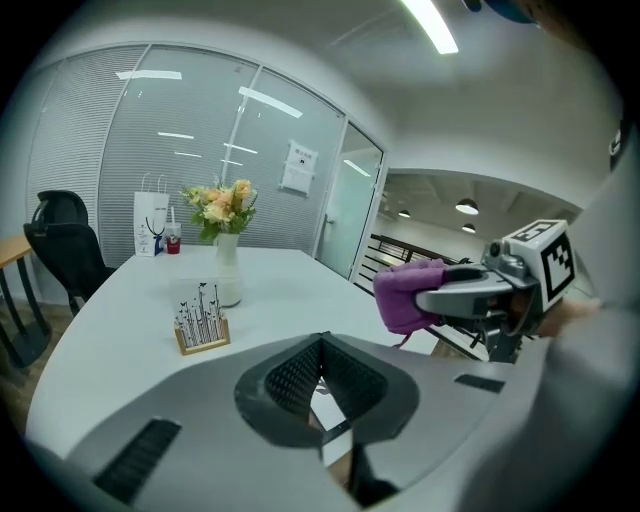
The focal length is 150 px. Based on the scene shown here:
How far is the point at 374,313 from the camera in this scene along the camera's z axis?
1.607ft

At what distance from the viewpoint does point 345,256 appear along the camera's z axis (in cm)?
243.3

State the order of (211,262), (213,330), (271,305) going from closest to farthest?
(213,330)
(271,305)
(211,262)

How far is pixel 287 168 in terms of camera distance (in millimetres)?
1240

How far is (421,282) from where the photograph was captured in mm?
127

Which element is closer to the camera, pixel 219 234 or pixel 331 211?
pixel 219 234

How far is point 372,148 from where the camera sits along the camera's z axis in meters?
1.887

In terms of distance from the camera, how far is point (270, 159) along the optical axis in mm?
1127

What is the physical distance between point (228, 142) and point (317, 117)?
0.911 meters

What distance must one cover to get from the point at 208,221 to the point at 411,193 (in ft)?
16.790

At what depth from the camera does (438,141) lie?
1.446 metres

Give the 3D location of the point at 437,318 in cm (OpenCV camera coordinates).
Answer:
(12.5, 6.5, 12.9)

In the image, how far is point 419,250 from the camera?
5.868ft

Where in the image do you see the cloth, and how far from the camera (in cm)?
(404,295), 14.2 cm

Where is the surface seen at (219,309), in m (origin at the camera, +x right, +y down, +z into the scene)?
(-0.190, 0.101, 0.249)

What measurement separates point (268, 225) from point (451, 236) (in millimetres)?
4926

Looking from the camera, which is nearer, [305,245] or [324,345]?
[324,345]

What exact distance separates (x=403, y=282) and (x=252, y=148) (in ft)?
4.592
